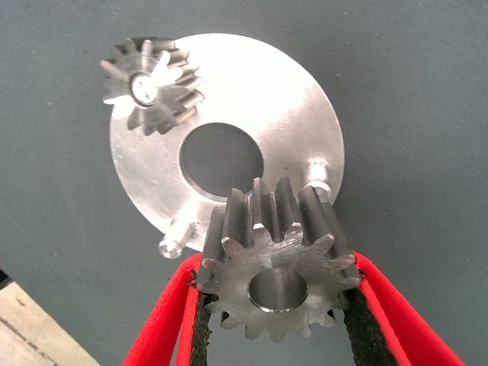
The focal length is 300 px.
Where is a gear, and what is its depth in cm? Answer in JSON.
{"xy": [278, 267], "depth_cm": 7.3}
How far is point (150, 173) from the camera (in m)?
0.178
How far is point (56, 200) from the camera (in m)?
0.209
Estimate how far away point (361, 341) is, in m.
0.073
